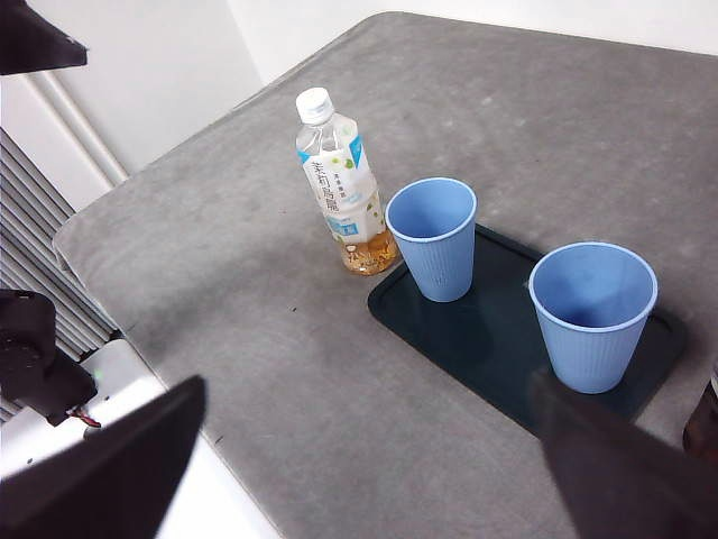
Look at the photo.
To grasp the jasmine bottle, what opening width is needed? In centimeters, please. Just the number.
5.9

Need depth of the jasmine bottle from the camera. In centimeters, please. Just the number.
48.0

